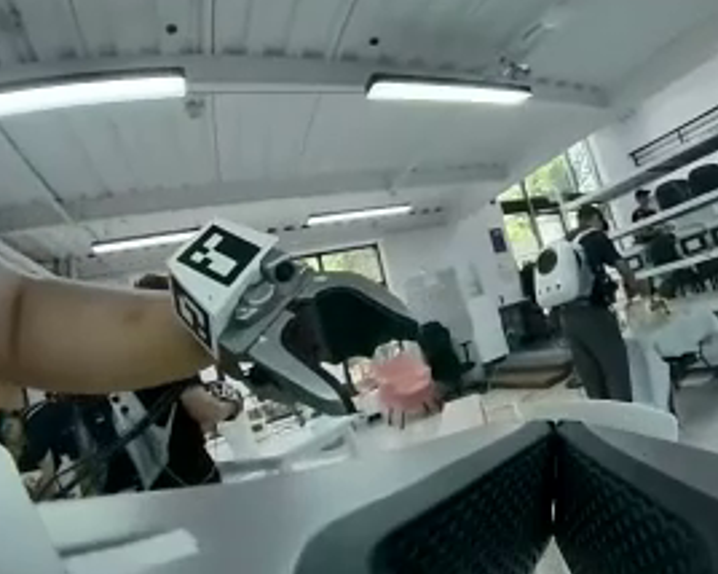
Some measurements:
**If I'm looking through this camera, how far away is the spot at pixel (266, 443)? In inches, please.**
86.7

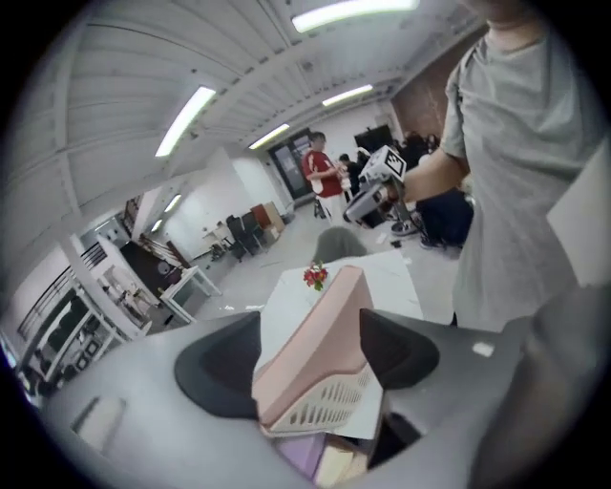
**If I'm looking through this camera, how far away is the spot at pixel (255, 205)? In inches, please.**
144.3

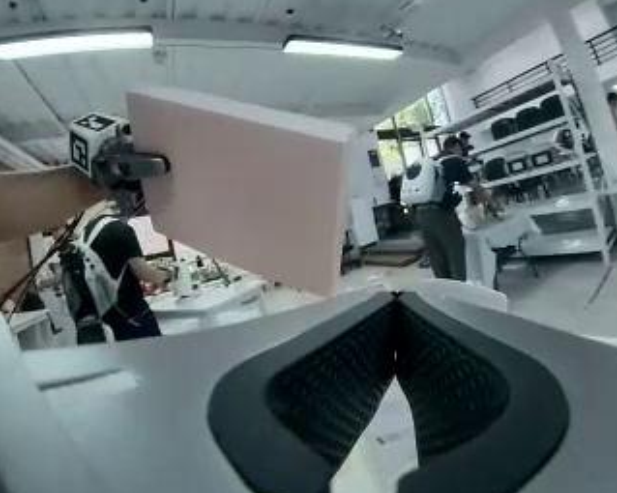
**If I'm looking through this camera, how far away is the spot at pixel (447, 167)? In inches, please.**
88.8

